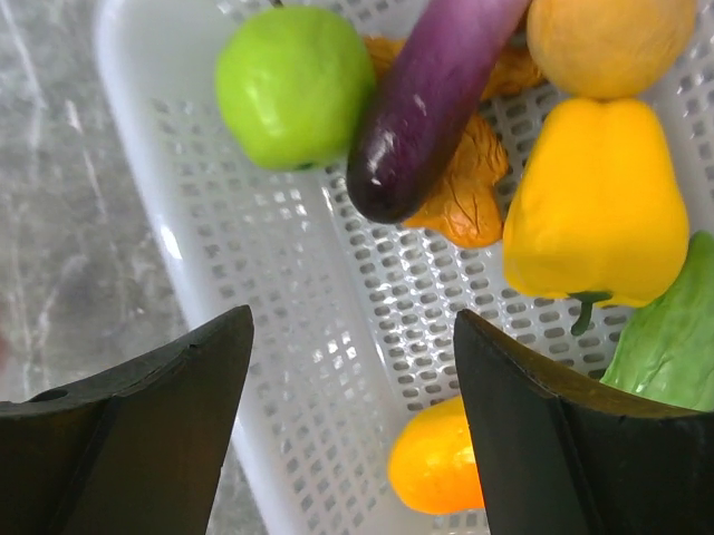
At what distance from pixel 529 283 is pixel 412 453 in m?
0.118

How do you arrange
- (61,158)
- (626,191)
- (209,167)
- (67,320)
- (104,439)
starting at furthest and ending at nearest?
(67,320)
(61,158)
(209,167)
(626,191)
(104,439)

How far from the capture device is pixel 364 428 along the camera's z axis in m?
0.270

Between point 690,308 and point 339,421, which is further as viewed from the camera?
point 339,421

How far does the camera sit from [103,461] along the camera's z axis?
6.8 centimetres

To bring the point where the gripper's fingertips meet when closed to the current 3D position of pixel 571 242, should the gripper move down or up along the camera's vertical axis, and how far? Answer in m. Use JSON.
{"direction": "up", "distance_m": 0.028}

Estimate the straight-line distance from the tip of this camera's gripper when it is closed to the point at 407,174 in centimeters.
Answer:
7.5

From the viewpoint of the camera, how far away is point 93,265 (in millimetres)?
366

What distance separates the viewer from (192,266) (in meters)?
0.202

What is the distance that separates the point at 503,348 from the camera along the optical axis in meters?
0.104

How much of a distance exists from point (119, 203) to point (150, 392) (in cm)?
31.2

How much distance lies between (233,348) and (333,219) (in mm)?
160

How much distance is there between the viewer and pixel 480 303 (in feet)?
0.844

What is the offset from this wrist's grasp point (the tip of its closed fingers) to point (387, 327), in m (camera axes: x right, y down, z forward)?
(0.019, 0.021, 0.133)

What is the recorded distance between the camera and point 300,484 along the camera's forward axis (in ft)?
0.722

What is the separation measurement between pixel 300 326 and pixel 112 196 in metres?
0.211

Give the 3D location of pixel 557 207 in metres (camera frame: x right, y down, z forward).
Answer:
(0.077, -0.023, 0.175)

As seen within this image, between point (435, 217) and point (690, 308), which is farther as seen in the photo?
point (435, 217)

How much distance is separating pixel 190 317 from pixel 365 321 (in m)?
0.119

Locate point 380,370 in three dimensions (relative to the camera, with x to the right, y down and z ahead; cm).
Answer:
(1.0, 7.0, 29.1)

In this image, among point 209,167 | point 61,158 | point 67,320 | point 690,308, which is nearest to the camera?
point 690,308

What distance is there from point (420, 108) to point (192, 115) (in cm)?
11.6

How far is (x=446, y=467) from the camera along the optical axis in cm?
22.3

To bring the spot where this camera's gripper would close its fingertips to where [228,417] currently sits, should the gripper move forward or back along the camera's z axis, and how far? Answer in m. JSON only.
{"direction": "back", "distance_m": 0.023}

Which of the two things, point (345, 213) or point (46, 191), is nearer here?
point (345, 213)

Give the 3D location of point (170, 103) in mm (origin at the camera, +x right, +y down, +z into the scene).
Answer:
(-94, -78, 209)

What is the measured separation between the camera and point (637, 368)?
0.200 m
